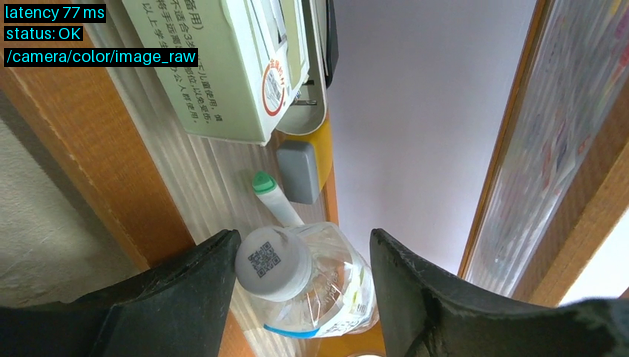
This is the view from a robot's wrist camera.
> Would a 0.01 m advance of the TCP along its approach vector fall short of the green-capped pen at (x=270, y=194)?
Yes.
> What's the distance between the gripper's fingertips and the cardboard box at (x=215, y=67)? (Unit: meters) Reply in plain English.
Distance from the fingertips to the cardboard box at (x=215, y=67): 0.085 m.
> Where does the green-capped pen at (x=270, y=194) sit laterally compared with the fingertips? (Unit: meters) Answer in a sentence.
To line the gripper up with the green-capped pen at (x=270, y=194), it needs to move 0.019 m left.
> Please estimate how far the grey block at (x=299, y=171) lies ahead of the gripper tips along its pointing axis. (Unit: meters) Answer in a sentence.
The gripper's remaining advance to be level with the grey block at (x=299, y=171) is 0.054 m.
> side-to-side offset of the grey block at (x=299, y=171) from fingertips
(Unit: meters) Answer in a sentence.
Taken left-right from the claw, the grey block at (x=299, y=171) is located 0.005 m left.
